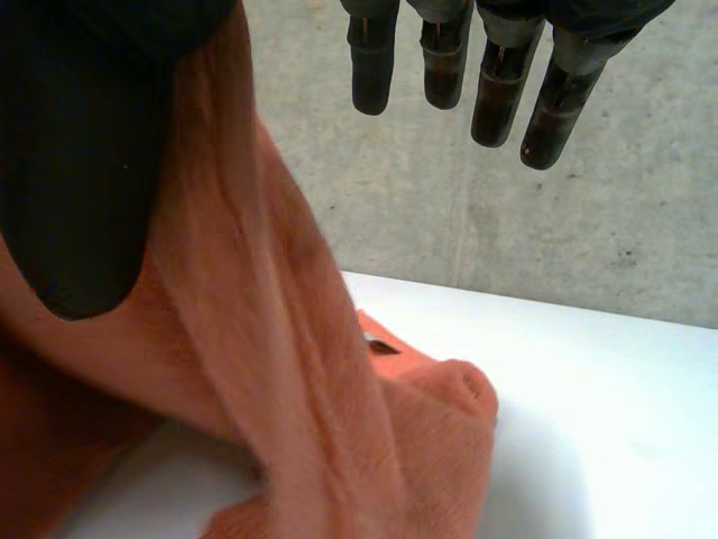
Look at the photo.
The distance from the camera to the point at (x=572, y=266) is fifty-seven centimetres.
In terms of distance to the camera, between the point at (x=542, y=194) and the point at (x=671, y=499) the larger belongs to the point at (x=542, y=194).
The point at (x=470, y=193) and the point at (x=542, y=194) sit about nine centimetres from each other.
Of the two, the point at (x=632, y=99) and the point at (x=470, y=193), the farther is the point at (x=470, y=193).
